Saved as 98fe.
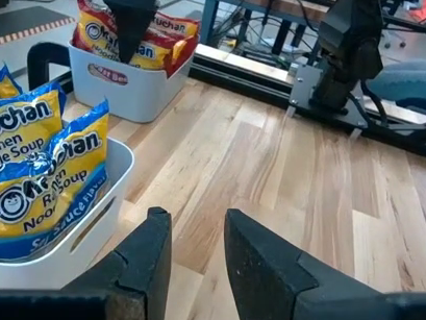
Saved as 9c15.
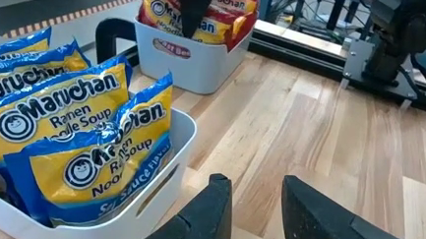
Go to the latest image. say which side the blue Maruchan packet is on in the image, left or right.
left
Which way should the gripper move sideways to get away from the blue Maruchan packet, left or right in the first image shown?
right
